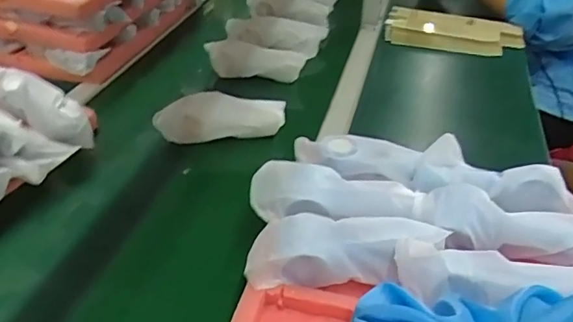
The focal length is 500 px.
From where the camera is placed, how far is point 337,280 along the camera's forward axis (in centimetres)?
50.3

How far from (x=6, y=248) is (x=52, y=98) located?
0.687 feet

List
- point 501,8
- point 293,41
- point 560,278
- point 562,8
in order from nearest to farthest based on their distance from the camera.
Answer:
point 560,278 → point 293,41 → point 562,8 → point 501,8

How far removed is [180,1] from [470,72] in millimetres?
658

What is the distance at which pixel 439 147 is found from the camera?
617 mm

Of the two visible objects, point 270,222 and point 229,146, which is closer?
point 270,222

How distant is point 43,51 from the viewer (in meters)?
0.898

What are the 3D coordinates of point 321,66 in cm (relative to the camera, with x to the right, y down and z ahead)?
(7.1, -19.2, 101.8)

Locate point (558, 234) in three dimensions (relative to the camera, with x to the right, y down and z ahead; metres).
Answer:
(0.282, 0.076, 0.518)

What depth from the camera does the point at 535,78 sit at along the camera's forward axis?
49.21 inches

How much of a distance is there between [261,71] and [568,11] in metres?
0.749

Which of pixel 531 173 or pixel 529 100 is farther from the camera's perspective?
pixel 529 100

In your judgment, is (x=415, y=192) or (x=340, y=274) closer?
(x=340, y=274)

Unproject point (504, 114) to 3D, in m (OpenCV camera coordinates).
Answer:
(0.541, -0.115, 1.242)

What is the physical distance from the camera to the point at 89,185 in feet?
2.448

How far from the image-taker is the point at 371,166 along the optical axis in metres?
0.606

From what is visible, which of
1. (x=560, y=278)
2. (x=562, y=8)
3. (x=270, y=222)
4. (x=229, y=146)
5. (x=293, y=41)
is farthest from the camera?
(x=562, y=8)

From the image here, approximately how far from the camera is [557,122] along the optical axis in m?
1.237

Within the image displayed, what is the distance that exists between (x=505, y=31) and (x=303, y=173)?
0.789m

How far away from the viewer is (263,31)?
970 mm

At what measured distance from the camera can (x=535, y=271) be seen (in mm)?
463

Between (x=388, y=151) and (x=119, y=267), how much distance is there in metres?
0.392

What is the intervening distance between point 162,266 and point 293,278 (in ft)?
0.959
